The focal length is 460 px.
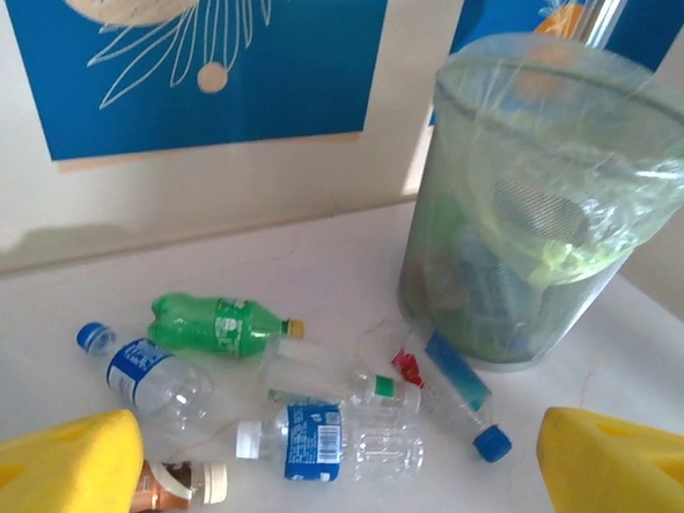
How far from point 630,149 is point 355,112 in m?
0.351

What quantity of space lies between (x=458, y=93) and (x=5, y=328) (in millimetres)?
527

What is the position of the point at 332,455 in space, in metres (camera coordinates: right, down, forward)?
(-0.008, 0.164, 0.372)

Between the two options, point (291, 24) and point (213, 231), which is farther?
point (213, 231)

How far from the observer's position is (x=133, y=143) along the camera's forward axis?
1.784 feet

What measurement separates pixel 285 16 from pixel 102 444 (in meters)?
0.557

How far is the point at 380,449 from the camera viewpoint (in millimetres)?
387

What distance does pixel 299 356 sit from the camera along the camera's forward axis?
44.2cm

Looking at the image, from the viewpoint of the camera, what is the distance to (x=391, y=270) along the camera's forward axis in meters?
0.653

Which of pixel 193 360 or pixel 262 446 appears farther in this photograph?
pixel 193 360

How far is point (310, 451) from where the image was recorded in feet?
1.215

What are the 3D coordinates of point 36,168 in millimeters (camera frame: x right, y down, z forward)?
(-349, -101, 509)

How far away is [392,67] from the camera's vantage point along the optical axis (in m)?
0.648

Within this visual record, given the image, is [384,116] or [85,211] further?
[384,116]

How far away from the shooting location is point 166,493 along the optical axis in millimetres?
346

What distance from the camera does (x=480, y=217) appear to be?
0.412 meters

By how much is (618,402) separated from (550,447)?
53.9 cm
